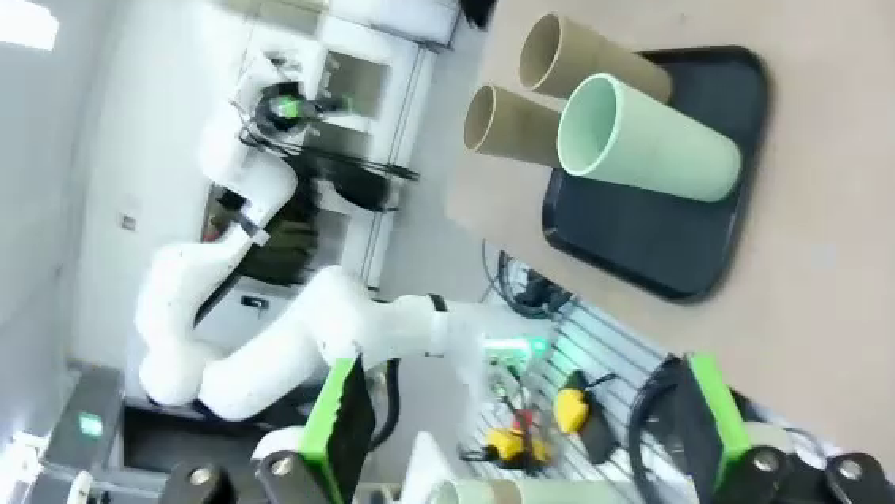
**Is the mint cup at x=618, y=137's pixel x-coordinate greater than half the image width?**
Yes.

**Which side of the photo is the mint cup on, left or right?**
Right.

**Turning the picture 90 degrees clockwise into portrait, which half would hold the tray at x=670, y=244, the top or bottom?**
Bottom.

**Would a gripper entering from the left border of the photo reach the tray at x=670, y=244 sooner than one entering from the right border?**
No.

